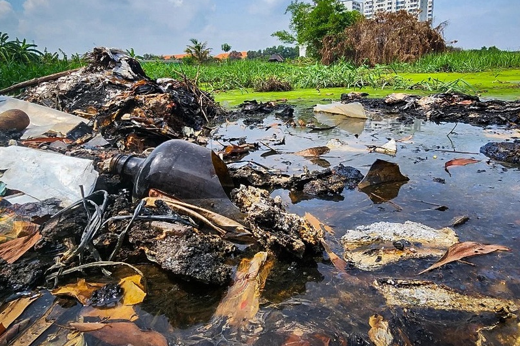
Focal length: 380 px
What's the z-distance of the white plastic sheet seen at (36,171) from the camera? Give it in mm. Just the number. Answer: 665
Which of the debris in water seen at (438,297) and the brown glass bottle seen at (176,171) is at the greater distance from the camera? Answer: brown glass bottle
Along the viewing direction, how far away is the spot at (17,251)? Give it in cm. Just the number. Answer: 49.1
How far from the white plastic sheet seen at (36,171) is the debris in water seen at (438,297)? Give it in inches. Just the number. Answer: 26.5
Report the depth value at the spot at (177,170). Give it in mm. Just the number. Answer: 621
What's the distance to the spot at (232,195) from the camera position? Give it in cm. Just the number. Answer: 65.1
